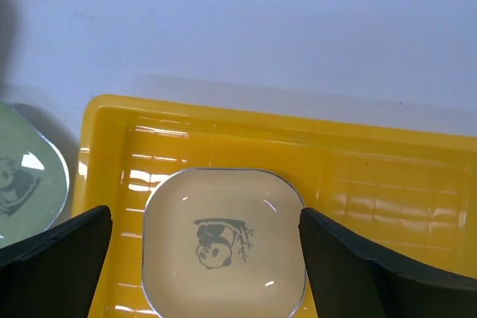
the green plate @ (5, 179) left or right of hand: left
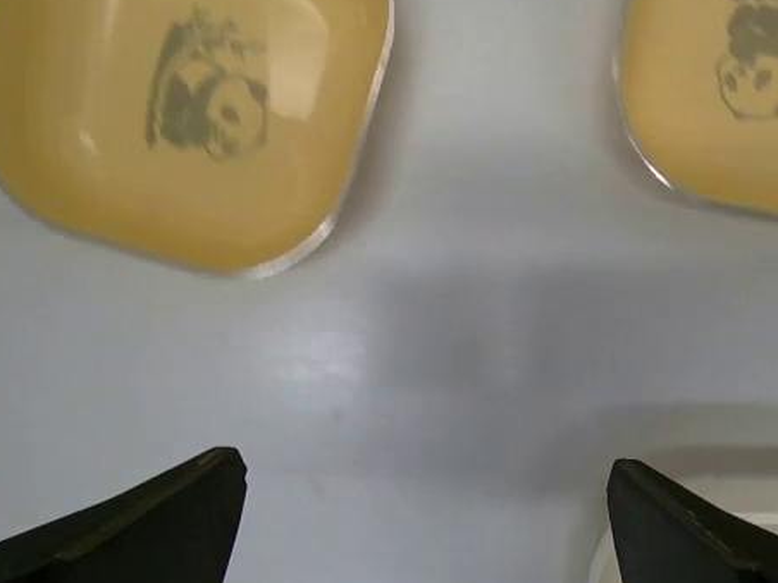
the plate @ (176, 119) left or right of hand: left
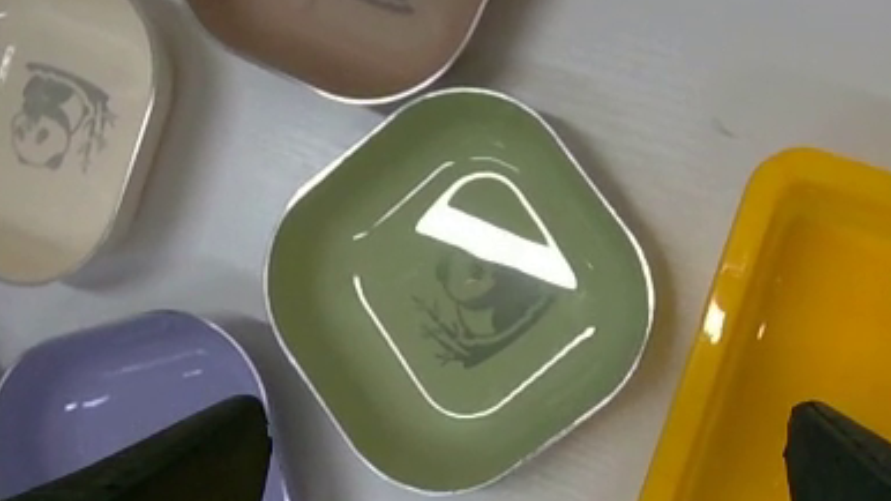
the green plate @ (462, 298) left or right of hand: left
